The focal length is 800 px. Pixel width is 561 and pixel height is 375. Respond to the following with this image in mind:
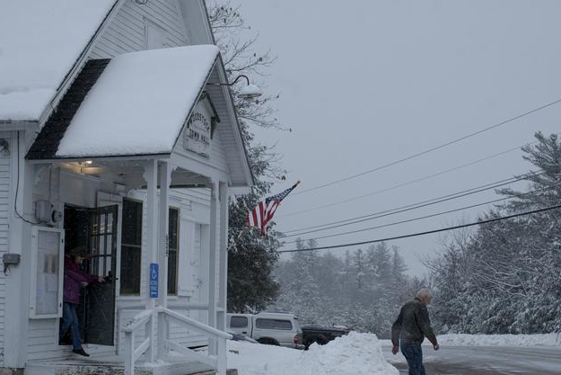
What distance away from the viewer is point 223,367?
11.2 metres

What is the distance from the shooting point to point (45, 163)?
11.9 m

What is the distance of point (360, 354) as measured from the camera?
48.6 ft

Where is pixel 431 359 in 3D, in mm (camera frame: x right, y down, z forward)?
(4801, 5460, 25413)

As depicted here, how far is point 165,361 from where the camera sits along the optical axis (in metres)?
11.7

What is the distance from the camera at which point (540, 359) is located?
23.8 meters

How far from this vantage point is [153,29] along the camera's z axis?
16865mm

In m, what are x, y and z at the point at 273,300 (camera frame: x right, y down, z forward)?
(-0.39, 6.23, 44.28)

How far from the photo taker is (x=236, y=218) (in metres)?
38.9

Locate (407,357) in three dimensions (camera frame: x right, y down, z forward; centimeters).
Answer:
(189, 253, 1192)

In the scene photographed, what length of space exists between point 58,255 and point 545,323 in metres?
40.7

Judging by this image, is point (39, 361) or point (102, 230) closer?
point (39, 361)

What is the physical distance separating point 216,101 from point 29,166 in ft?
11.6

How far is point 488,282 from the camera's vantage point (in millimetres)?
56732

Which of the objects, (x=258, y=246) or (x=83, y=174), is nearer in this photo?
(x=83, y=174)

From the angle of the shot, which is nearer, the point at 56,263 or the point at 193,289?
the point at 56,263

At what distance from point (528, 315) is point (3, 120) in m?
43.0

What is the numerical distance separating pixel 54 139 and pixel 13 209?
1183 millimetres

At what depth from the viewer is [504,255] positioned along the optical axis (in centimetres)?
5841

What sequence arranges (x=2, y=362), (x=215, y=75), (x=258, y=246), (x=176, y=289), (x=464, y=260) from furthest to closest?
(x=464, y=260) > (x=258, y=246) > (x=176, y=289) > (x=215, y=75) > (x=2, y=362)

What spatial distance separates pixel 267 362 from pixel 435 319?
159ft

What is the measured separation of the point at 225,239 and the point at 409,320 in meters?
4.29

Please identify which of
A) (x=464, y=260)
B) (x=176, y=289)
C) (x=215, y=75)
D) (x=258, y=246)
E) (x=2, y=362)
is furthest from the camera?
(x=464, y=260)
